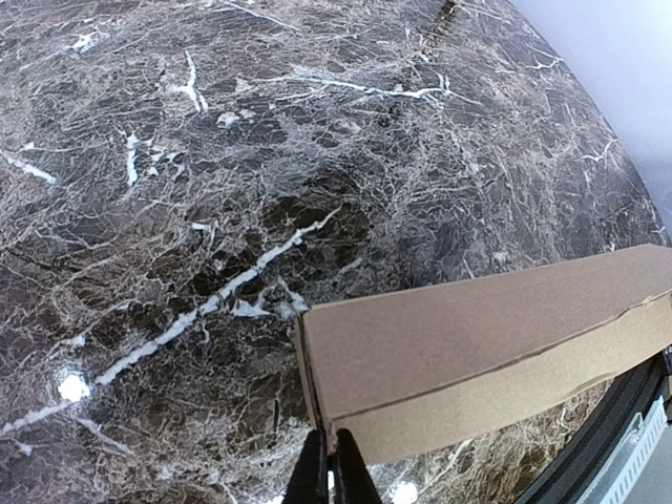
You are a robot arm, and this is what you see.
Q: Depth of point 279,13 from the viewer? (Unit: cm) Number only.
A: 29
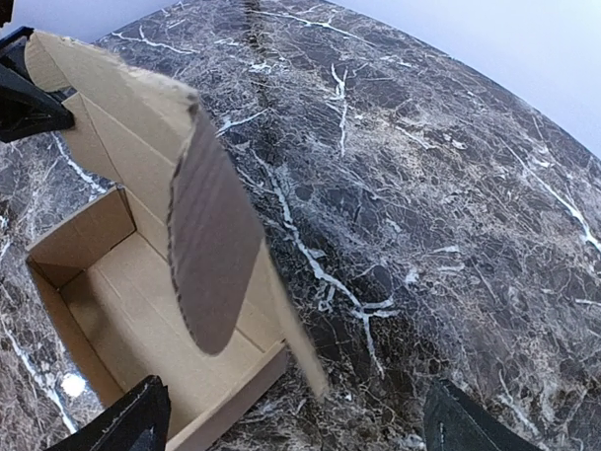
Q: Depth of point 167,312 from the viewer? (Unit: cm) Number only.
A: 23
